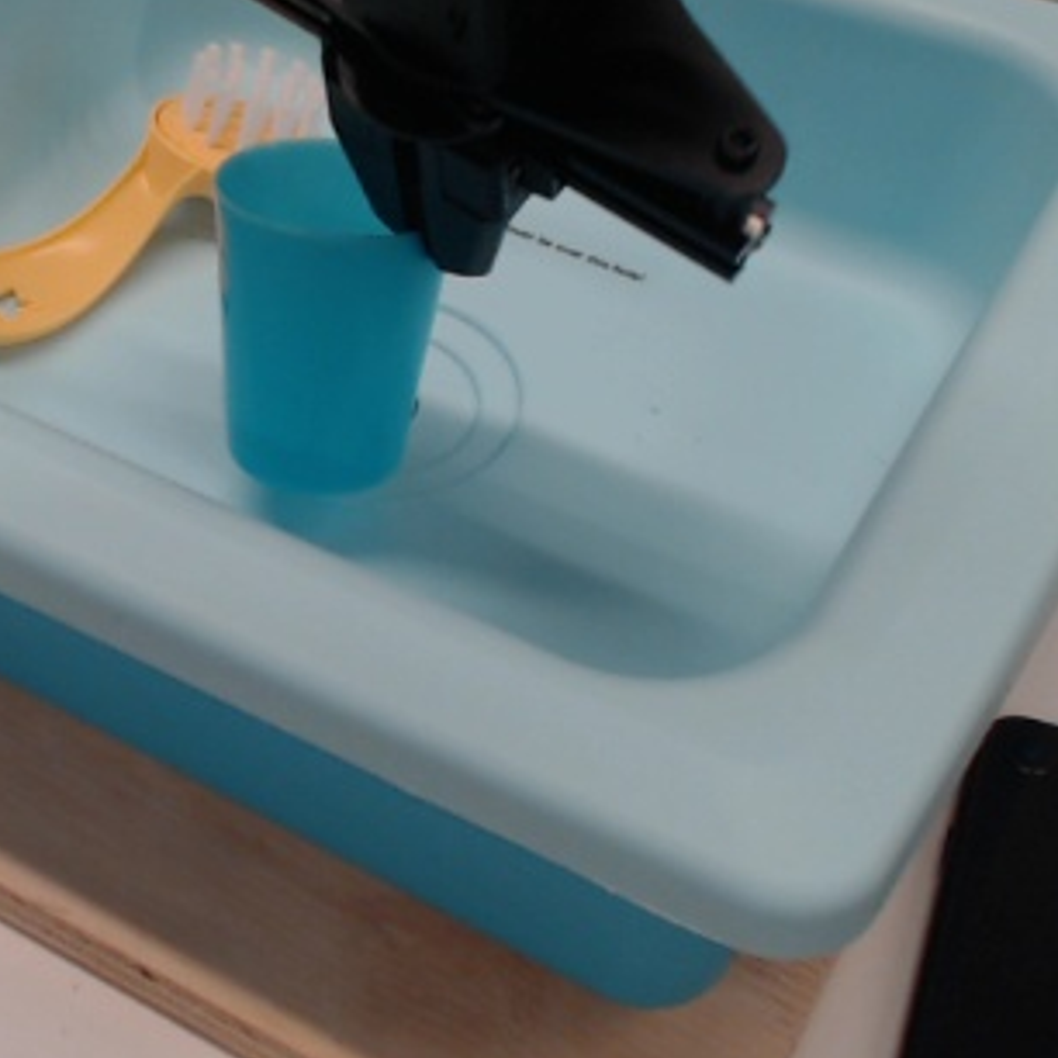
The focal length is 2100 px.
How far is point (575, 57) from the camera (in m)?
0.291
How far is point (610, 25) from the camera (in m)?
0.292
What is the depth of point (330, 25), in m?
0.315
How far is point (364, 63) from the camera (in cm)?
31.5
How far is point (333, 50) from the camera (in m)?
0.314
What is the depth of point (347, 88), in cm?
31.9
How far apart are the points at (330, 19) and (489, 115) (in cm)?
2.9
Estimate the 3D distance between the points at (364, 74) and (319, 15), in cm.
1.1
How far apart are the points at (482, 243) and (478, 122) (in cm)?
3.4
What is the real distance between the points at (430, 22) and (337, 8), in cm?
2.9
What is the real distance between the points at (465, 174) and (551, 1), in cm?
3.4
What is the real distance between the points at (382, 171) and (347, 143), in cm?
0.7
